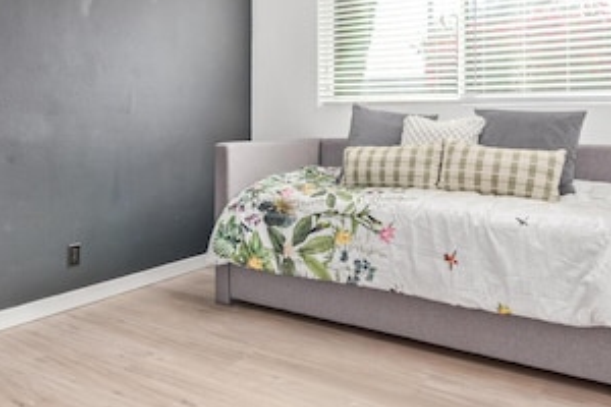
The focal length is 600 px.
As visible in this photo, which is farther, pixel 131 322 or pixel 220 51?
pixel 220 51

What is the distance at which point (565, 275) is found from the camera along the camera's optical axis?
7.33ft

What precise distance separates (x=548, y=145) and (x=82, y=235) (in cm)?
236

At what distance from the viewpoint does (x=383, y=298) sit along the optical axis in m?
2.67

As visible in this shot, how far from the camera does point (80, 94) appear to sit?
301 cm

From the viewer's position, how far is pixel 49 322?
8.95 ft

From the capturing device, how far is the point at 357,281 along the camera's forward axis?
2.65 metres

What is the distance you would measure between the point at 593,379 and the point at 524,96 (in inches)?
63.0

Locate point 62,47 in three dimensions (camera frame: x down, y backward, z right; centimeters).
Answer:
(-79, -288, -125)

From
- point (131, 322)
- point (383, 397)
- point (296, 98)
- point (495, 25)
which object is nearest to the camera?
point (383, 397)

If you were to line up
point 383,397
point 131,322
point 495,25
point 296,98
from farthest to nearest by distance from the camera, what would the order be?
point 296,98 > point 495,25 > point 131,322 > point 383,397

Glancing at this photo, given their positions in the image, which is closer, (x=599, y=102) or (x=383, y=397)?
(x=383, y=397)

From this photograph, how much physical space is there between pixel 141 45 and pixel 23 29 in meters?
0.77

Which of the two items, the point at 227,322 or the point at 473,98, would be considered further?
the point at 473,98

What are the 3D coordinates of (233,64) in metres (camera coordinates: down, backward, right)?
(-0.98, -4.07, -0.51)

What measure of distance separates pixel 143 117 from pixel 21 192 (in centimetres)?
88

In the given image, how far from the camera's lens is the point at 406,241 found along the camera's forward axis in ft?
8.25

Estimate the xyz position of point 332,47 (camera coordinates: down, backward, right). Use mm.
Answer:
(-1049, -3958, 173)

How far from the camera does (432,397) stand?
86.9 inches

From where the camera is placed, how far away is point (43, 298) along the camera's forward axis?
2943mm

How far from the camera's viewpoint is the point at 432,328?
2.58 metres

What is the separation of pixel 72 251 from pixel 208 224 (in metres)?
1.08

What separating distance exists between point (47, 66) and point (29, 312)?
3.92ft
